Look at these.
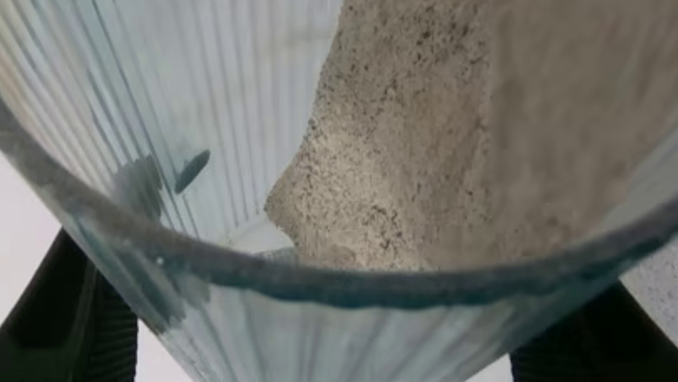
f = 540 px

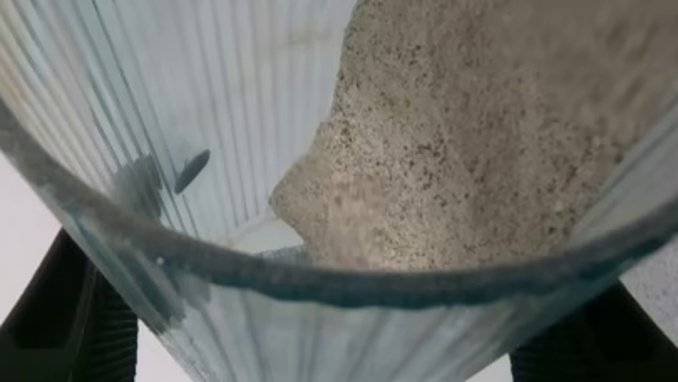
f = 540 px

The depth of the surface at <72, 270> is 8.3 cm.
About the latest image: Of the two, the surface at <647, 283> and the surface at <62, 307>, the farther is the surface at <647, 283>.
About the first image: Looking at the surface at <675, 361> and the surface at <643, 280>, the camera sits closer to the surface at <675, 361>.
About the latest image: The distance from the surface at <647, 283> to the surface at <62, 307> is 37.0 cm.
